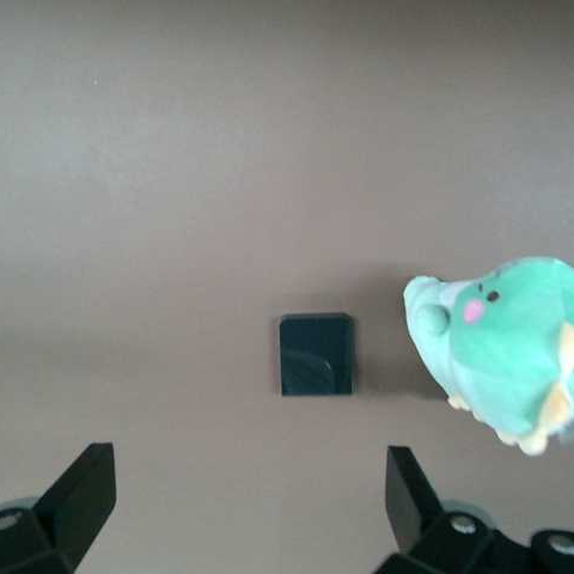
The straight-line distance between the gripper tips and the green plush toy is 0.205 metres.
